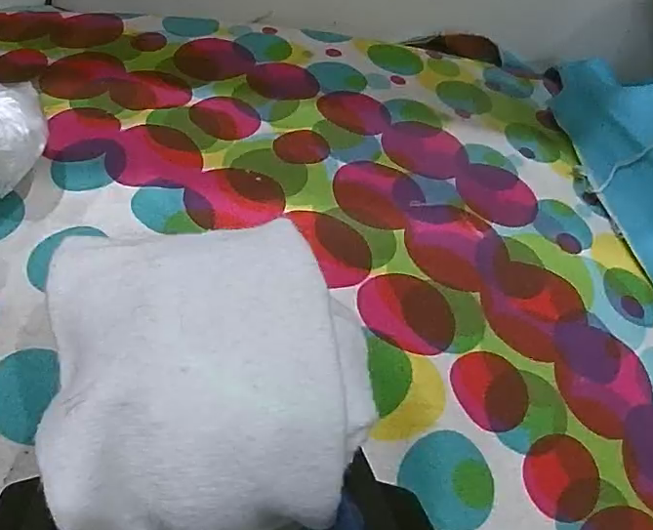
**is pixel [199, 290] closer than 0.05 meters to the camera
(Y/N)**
N

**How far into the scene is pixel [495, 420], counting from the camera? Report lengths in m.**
0.143 meters

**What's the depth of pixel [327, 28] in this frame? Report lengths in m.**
0.261 meters

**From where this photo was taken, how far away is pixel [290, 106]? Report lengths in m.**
0.212 meters

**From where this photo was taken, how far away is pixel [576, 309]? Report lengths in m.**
0.173 meters

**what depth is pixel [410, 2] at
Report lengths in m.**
0.252 meters

